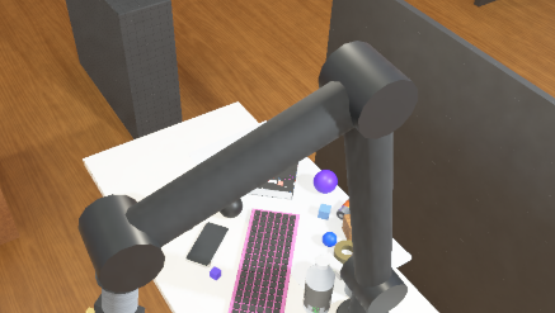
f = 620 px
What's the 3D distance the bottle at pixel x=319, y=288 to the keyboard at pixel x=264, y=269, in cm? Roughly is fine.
Best guess: 20cm.
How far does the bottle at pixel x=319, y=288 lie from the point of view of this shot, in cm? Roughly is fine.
About 138cm.
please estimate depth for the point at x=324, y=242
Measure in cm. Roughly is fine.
160cm.
